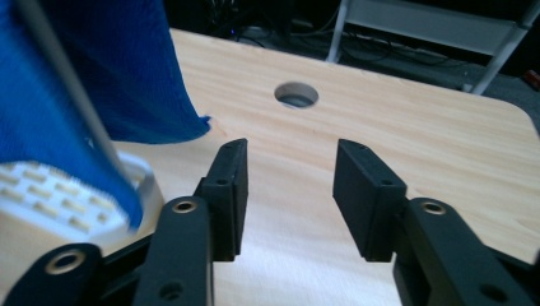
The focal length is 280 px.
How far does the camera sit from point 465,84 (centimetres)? 146.5 centimetres
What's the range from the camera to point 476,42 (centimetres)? 123.8 centimetres
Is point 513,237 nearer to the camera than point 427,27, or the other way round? point 513,237
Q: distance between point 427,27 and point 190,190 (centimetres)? 145.7 centimetres
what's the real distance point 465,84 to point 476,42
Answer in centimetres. 28.6 centimetres
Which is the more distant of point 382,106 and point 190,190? point 382,106
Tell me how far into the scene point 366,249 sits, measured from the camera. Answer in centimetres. 7.7 centimetres
